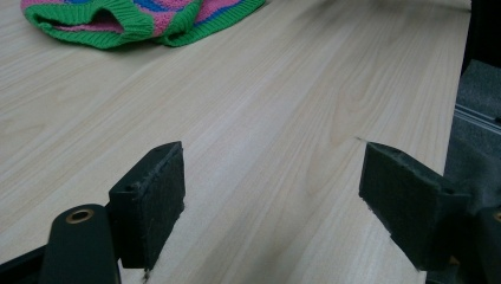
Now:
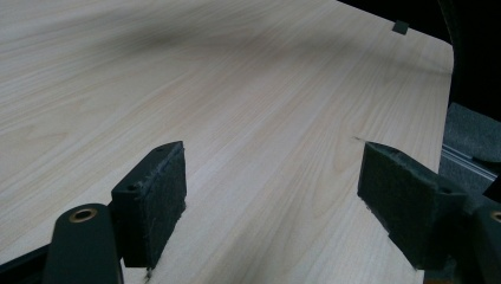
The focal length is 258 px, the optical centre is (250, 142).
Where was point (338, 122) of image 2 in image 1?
[336, 90]
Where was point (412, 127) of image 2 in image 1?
[421, 89]
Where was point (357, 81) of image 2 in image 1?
[358, 43]
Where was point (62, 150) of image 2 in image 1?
[40, 143]
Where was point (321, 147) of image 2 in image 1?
[317, 119]
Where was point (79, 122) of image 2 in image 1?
[58, 112]
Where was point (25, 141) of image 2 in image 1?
[2, 136]
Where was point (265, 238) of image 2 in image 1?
[254, 221]
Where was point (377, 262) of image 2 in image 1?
[378, 240]
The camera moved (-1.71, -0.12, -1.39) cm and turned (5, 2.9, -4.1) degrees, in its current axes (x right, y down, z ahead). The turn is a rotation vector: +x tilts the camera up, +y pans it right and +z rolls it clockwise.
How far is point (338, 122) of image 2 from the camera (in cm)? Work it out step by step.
Same point in image 1: (336, 90)
Lens distortion: small
With the camera's turn undone = (336, 90) rotated by (-5, -2.9, 4.1) degrees = (323, 119)
Disparity in x = 323 − 338 = -15 px
Pixels from centre = 323 − 250 = 73 px
Depth = (focal length × move right − pixels from centre × move ahead) / disparity = (258 × (-1.71) − 73 × (-1.39)) / (-15) = (-441.18 − (-101.47)) / (-15) = -339.71 / (-15) = 22.6 cm
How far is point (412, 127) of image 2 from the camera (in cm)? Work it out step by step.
Same point in image 1: (421, 89)
Lens distortion: small
With the camera's turn undone = (421, 89) rotated by (-5, -2.9, 4.1) degrees = (403, 125)
Disparity in x = 403 − 412 = -9 px, too small to triangulate
Estimated depth ≈ 23.8 cm
